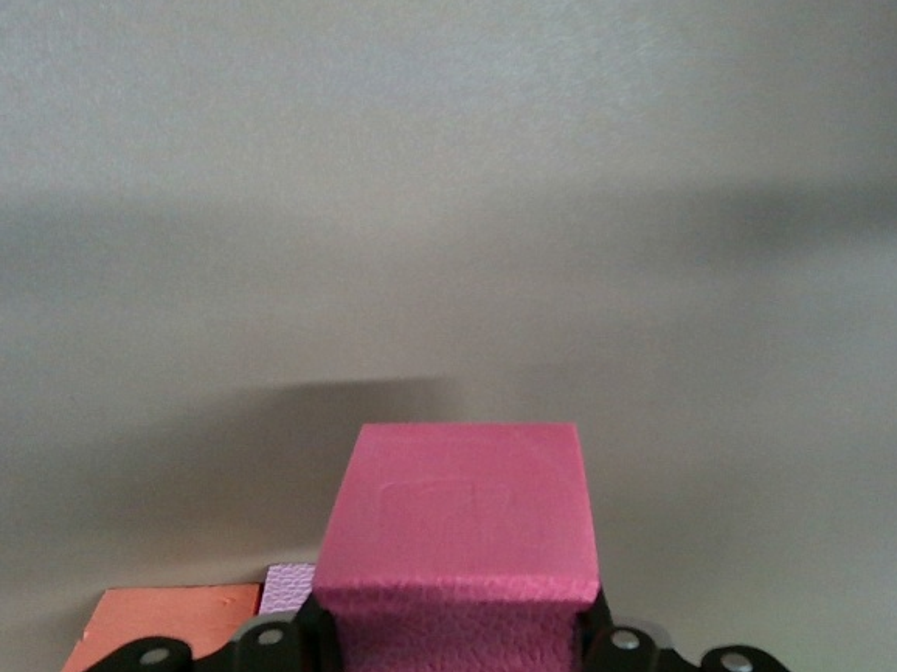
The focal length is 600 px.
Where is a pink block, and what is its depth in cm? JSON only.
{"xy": [457, 575], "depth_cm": 12.3}
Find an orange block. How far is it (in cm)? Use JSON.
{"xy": [202, 616], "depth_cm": 24.8}
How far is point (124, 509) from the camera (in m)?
0.24
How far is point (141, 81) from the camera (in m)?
0.19
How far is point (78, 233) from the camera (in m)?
0.20
